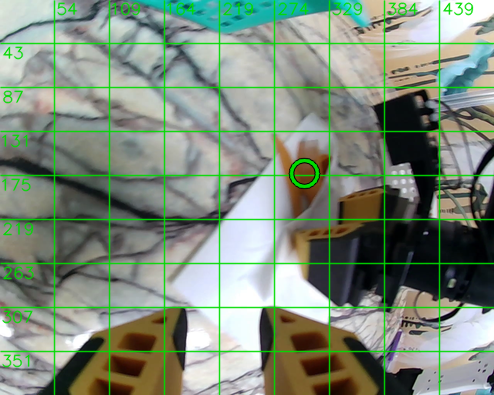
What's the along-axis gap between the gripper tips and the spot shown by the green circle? 12.7 cm
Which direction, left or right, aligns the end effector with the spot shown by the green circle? right
